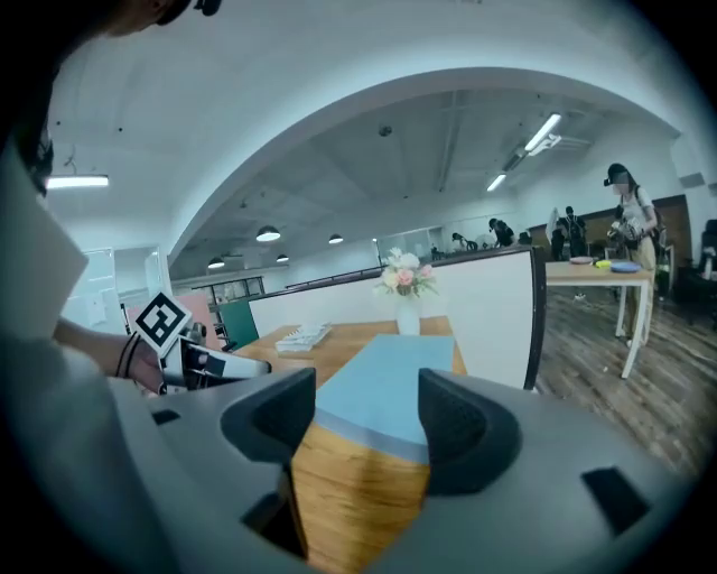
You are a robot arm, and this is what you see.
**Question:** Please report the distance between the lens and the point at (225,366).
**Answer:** Close to 14.4 cm.

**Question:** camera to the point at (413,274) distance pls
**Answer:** Somewhere near 43.6 cm.

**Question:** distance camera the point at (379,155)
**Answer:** Approximately 331.5 cm.

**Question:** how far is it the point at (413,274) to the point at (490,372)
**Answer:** Around 77.0 cm.

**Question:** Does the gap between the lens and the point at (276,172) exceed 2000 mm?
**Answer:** Yep

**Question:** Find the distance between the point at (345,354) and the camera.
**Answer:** The point at (345,354) sits about 56.2 cm away.

